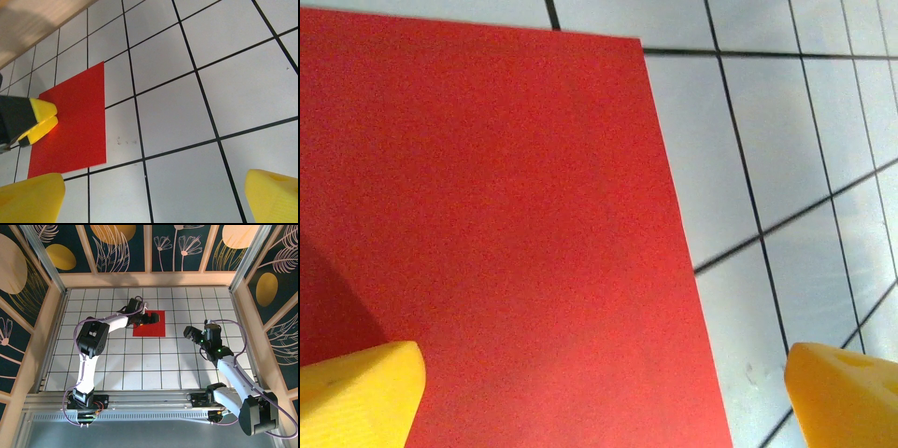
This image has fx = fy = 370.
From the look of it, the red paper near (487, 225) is 11.2 cm from the camera.
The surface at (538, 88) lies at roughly 12.6 cm from the camera.
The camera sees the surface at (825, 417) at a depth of 8.0 cm.
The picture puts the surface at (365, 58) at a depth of 9.6 cm.
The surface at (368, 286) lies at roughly 9.3 cm from the camera.
